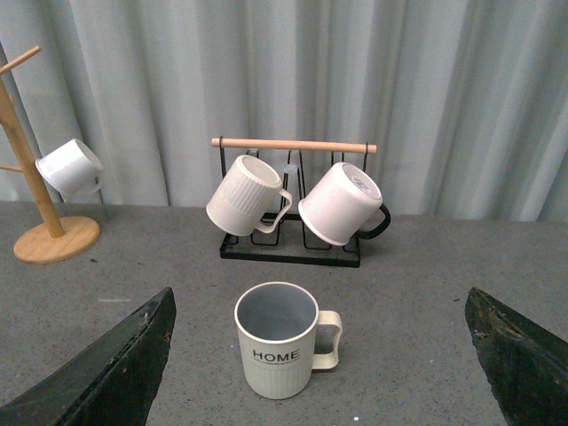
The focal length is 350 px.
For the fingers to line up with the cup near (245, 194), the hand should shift six centimetres left.
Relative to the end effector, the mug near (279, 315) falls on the left.
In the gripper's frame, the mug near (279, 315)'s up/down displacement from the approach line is twenty-three centimetres down.
